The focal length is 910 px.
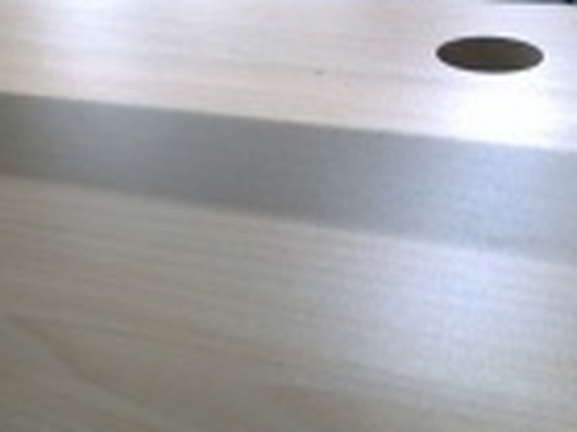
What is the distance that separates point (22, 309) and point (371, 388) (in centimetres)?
16.2

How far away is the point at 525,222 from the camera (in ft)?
1.556

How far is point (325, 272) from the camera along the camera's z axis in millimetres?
437

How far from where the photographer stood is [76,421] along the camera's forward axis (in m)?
0.351

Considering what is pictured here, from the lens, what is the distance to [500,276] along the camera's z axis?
43.5 cm

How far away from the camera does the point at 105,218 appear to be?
480 mm

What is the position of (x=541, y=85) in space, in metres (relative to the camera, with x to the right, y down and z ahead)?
(0.165, -0.088, 0.618)

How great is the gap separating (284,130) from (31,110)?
0.588ft

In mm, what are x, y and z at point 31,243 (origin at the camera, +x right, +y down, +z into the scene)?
(-134, 14, 462)

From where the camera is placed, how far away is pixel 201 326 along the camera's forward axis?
1.319ft

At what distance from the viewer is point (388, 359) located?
385mm

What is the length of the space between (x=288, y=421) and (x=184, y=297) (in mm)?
93

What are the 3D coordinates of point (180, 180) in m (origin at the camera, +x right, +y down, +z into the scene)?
(-0.062, -0.020, 0.514)

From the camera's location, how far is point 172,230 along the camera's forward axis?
1.546ft

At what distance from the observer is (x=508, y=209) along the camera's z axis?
1.592 ft
